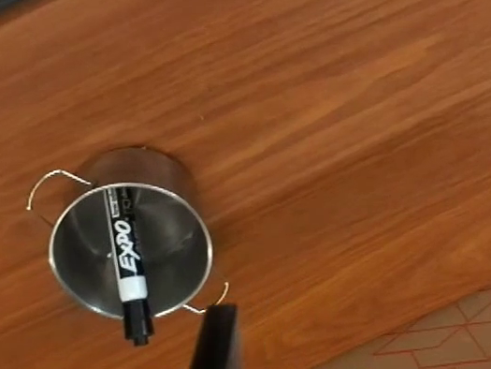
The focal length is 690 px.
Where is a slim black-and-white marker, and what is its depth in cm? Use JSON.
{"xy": [119, 201], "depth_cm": 41.6}
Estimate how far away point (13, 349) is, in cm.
49.6
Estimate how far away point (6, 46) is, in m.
0.398
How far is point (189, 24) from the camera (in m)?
0.411
